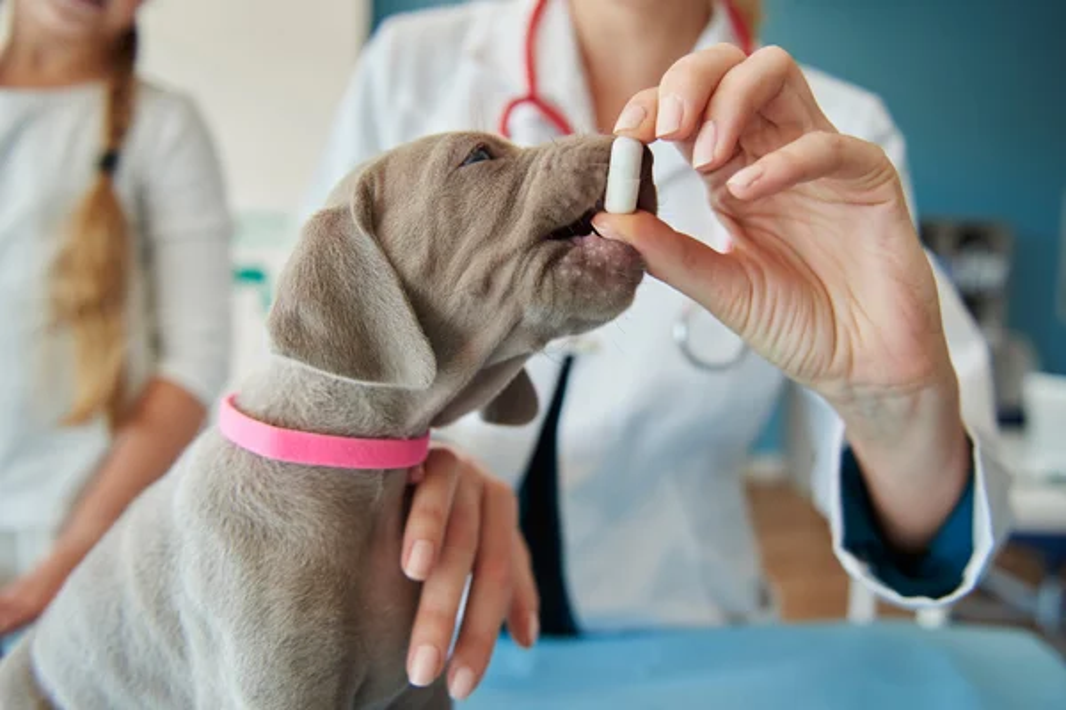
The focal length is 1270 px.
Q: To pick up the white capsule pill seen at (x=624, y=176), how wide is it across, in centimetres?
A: 0.9 cm
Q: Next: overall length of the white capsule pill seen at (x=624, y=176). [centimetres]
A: 2.3 cm
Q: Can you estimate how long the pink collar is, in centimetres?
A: 6.6 cm
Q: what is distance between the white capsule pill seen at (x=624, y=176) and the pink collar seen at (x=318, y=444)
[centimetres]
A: 12.8 cm
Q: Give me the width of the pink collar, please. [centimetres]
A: 1.0 cm
